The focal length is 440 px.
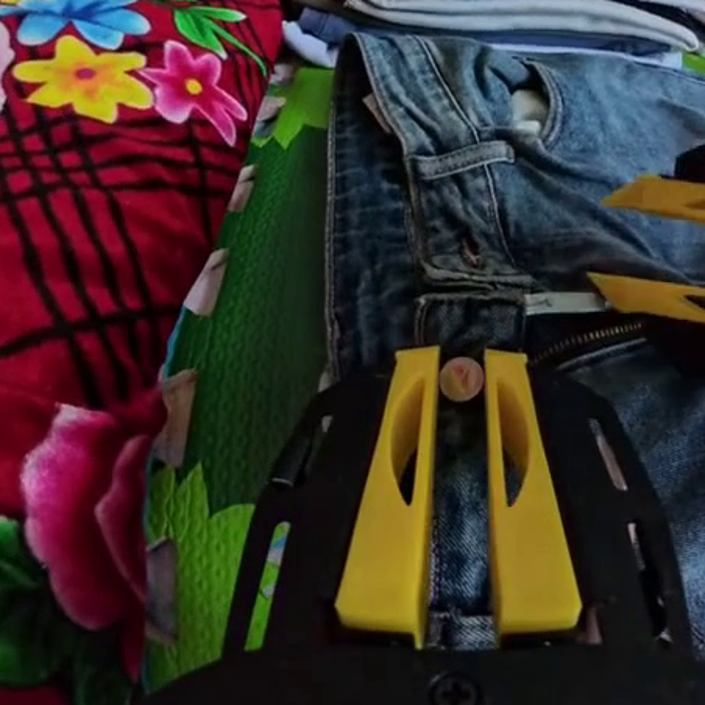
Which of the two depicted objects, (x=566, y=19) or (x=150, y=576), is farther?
(x=566, y=19)

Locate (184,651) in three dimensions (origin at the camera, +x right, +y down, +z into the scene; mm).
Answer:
(-88, 138, 179)

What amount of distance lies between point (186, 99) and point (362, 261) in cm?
15.2

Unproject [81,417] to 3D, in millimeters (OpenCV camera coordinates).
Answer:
(-99, 22, 147)

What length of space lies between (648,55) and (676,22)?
0.05 meters

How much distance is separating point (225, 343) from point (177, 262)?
5.2cm

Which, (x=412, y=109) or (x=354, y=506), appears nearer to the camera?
(x=354, y=506)

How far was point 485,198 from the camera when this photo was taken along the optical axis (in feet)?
0.84

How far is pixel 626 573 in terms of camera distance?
0.06 metres

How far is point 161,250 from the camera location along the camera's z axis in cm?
20.7

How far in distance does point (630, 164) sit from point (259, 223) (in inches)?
11.03

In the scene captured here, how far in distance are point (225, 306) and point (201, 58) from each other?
17.1 centimetres

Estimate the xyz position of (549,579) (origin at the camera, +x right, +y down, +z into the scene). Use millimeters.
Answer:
(30, 37, 60)

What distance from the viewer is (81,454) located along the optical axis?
14.4 centimetres

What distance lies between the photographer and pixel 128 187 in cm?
19.7

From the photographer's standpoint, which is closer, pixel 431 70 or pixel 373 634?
pixel 373 634

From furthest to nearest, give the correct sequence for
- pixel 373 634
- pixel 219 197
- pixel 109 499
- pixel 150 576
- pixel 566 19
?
1. pixel 566 19
2. pixel 219 197
3. pixel 150 576
4. pixel 109 499
5. pixel 373 634

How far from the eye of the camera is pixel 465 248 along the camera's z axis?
0.24 meters

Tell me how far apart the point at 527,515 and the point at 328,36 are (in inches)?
18.21

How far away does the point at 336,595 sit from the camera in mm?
67

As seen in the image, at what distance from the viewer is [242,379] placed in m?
0.23

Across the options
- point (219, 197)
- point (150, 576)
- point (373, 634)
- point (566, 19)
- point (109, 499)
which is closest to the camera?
point (373, 634)

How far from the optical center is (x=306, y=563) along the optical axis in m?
0.07
